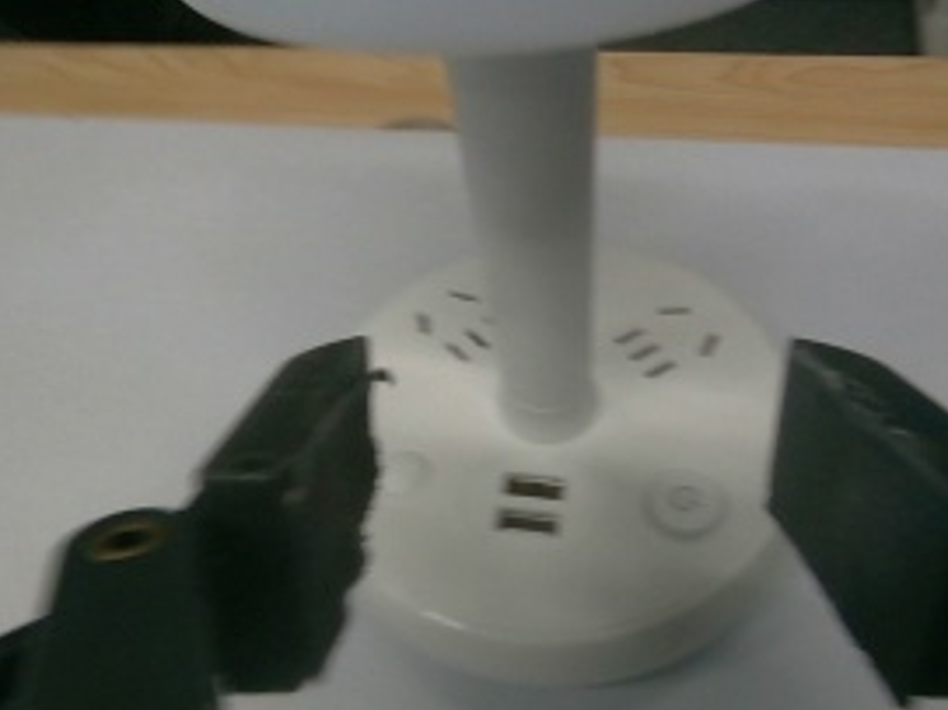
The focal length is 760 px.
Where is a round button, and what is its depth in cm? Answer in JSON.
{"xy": [687, 501], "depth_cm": 16.4}
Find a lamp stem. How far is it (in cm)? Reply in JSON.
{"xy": [529, 92], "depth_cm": 11.1}
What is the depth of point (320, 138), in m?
0.316
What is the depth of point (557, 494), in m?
0.168
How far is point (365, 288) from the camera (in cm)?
25.8
